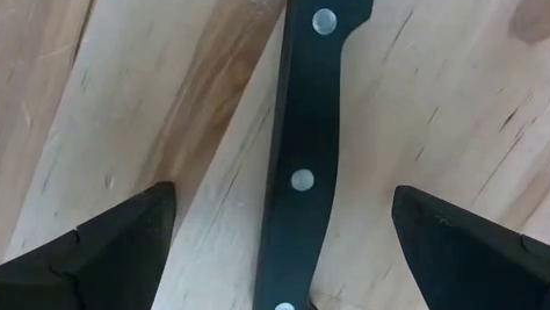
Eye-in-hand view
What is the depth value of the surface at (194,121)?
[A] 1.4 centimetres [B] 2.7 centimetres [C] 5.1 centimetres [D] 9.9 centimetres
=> D
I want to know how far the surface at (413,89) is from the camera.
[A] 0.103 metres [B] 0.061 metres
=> A
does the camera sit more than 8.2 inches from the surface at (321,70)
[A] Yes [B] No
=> B
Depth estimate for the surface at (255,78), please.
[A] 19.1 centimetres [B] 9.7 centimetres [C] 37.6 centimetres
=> B
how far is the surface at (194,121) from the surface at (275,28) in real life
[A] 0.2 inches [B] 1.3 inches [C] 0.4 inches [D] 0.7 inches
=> B
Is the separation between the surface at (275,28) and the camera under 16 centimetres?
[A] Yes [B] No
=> A
